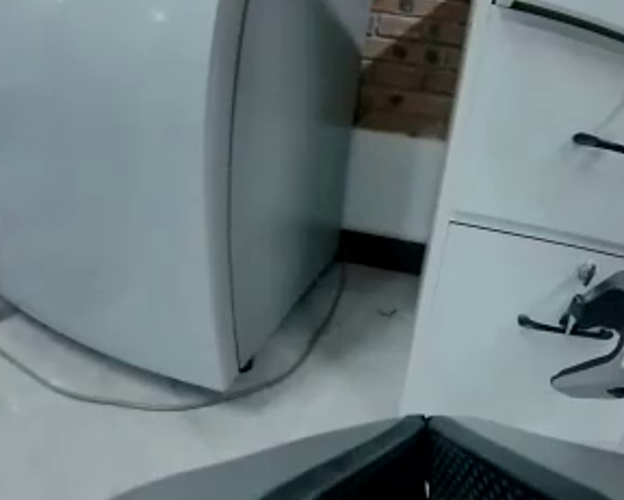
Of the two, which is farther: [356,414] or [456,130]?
[356,414]

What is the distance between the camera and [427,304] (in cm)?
32.1

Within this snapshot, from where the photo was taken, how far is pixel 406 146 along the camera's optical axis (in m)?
0.74

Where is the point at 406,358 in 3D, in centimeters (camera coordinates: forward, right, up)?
(50.6, 14.8, -18.1)

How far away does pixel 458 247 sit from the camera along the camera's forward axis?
0.29 m

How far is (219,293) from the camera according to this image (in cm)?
33.4

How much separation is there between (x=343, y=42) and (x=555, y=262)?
0.54 meters

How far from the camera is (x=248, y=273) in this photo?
0.40m

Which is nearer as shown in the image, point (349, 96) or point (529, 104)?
point (529, 104)

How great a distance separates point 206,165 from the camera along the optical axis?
283mm

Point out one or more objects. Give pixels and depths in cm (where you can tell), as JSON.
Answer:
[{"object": "lowest drawer", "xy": [501, 282], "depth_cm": 28.2}, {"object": "tall white cabinet", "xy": [144, 37]}]

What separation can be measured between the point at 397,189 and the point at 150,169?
0.60 m

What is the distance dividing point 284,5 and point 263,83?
0.10 metres

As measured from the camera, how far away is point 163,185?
298 mm

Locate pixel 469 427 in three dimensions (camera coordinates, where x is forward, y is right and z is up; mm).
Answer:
(84, 45, -56)

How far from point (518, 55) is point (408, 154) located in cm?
53.4

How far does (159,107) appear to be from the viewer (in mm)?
277

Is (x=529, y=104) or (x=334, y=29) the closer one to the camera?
(x=529, y=104)
